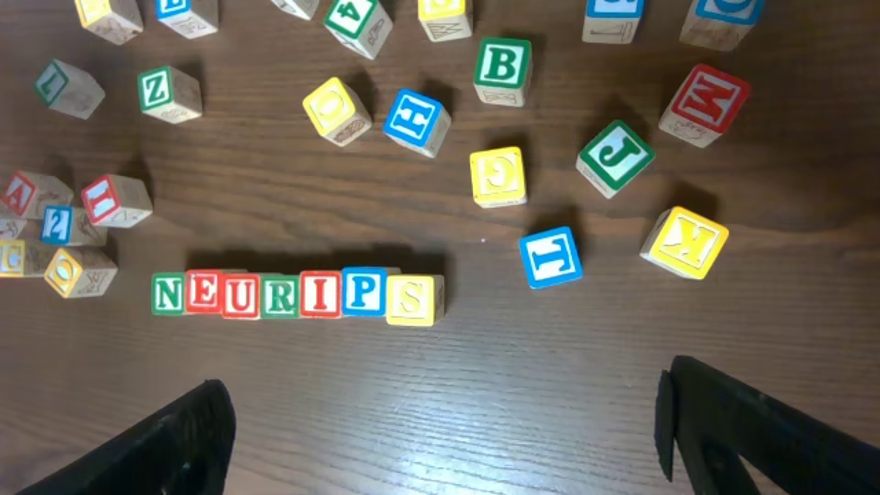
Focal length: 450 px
the green cube near (615, 157) left/right from fingers: Right 9.8 cm.
the yellow cube near (685, 241) left/right from fingers: Right 13.1 cm.
approach-axis distance from the gripper tips to the green cube near (615, 157): 17.3 cm.
